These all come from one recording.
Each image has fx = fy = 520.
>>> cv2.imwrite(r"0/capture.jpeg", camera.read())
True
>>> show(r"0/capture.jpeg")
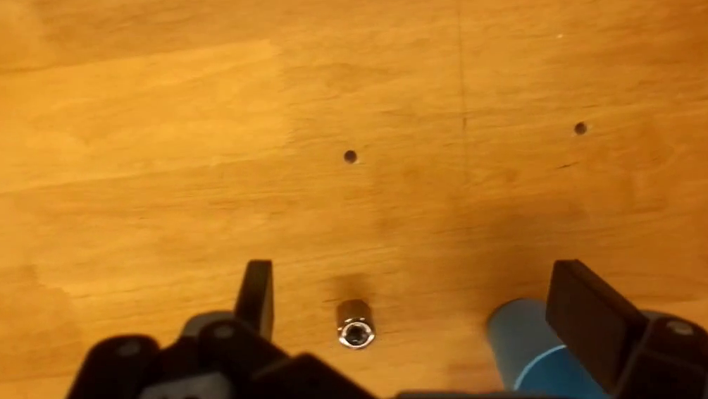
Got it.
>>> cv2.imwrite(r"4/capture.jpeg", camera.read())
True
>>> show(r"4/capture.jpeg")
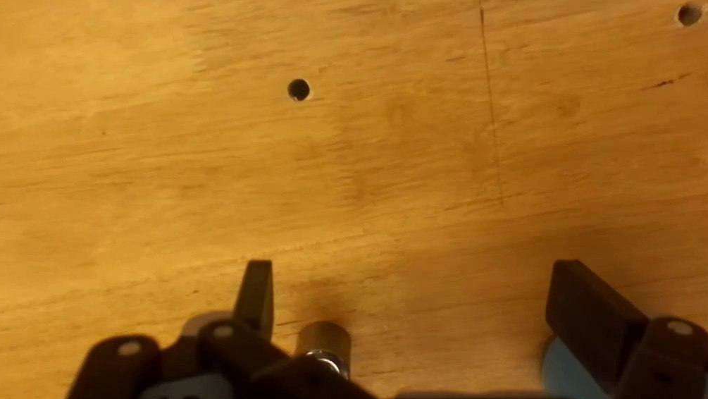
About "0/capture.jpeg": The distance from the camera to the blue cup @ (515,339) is 35 cm.
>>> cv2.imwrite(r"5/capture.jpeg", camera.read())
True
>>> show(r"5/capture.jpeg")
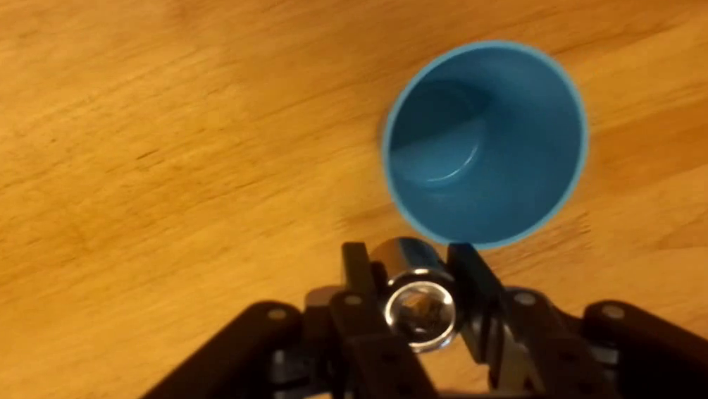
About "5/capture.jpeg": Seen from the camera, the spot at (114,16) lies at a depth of 25 cm.
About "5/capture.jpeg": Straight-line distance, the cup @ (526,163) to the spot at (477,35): 8 cm.
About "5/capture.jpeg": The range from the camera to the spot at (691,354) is 11 cm.
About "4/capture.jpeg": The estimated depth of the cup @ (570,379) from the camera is 23 cm.
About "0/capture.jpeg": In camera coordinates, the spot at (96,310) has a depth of 37 cm.
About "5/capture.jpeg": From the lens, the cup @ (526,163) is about 24 cm away.
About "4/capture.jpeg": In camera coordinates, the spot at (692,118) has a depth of 22 cm.
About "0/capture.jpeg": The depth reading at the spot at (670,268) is 39 cm.
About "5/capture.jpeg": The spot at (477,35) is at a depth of 27 cm.
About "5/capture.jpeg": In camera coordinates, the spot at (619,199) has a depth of 29 cm.
